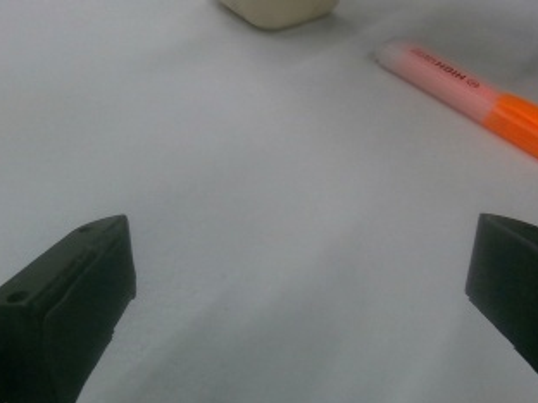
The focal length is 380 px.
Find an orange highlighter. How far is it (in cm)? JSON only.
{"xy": [528, 126], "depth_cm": 19.6}
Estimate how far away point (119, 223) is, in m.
0.089
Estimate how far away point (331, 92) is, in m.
0.225
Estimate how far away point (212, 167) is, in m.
0.180
